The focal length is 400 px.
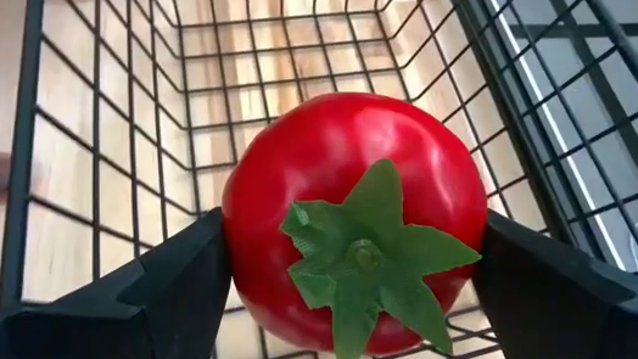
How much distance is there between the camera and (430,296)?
0.270ft

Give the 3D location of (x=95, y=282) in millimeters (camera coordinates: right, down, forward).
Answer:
(-38, 17, 68)

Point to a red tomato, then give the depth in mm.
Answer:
(354, 225), 82 mm

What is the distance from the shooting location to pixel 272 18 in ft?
0.962

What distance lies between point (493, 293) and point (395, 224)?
3.3 cm

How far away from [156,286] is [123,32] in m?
0.267

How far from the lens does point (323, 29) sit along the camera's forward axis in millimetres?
298

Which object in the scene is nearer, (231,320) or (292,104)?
(231,320)

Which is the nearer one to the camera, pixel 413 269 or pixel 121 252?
pixel 413 269

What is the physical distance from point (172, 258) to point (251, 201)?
0.067ft

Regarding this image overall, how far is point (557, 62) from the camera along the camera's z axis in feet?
4.818

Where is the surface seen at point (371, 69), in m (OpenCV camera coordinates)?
(0.039, -0.080, 0.286)

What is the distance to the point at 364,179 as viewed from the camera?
0.079 meters

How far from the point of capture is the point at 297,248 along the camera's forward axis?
0.085m

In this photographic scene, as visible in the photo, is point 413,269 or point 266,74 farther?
point 266,74

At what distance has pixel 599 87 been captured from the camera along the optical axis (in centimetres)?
144.5

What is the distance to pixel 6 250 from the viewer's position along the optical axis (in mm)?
99

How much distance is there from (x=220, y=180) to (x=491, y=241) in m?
0.181
